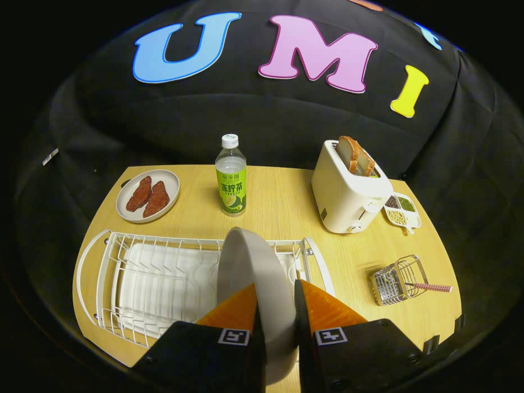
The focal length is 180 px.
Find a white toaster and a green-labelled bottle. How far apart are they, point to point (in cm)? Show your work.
White toaster: pixel (348, 193), depth ≈ 33.6 cm
Green-labelled bottle: pixel (231, 176), depth ≈ 33.3 cm
Gap in the image plane ≈ 22.7 cm
Depth gap = 33.6 − 33.3 = 0.3 cm
Total distance = √(gap in the image plane² + depth gap²) = √(22.7² + 0.3²) = 22.7 cm
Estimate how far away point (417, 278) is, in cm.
35.9
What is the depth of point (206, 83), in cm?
35.1
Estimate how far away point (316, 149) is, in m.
0.626
